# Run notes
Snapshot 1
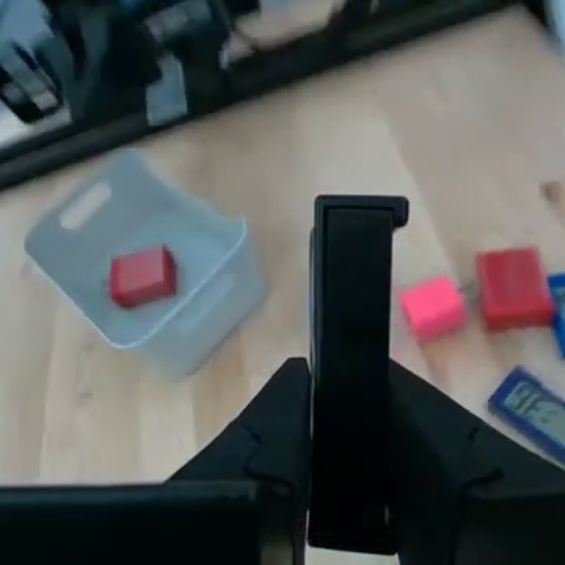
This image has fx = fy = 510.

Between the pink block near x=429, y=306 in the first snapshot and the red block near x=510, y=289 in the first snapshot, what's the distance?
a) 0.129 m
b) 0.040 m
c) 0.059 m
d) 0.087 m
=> c
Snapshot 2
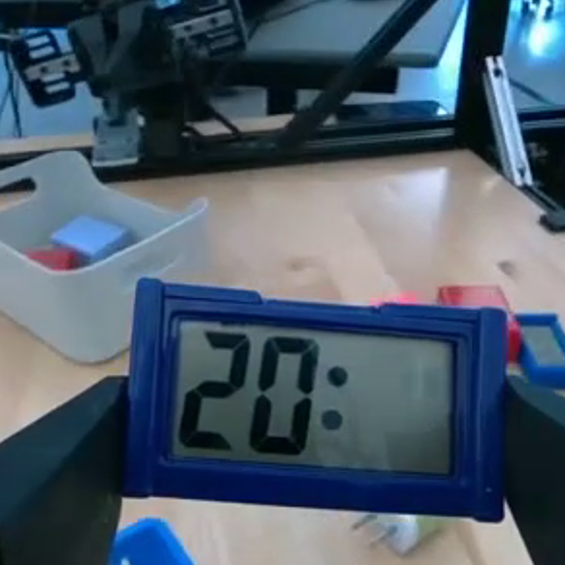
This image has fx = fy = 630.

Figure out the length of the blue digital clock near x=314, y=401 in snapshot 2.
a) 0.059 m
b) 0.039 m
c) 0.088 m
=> a
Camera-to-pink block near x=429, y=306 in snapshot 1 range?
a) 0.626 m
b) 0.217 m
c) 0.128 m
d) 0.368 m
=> d
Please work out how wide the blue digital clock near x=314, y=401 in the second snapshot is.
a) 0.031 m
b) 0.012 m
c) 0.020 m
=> a
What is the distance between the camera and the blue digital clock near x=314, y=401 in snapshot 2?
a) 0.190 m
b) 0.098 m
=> b
